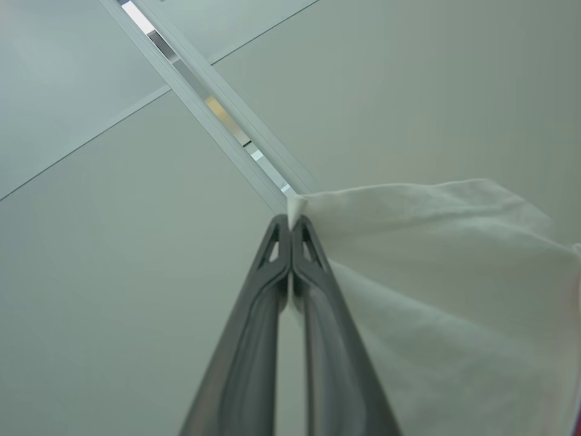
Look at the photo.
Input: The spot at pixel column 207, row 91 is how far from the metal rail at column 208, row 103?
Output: 21 millimetres
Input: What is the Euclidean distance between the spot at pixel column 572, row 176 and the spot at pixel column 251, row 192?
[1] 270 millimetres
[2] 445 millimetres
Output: 2
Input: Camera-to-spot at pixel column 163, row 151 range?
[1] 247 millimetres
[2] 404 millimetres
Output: 2
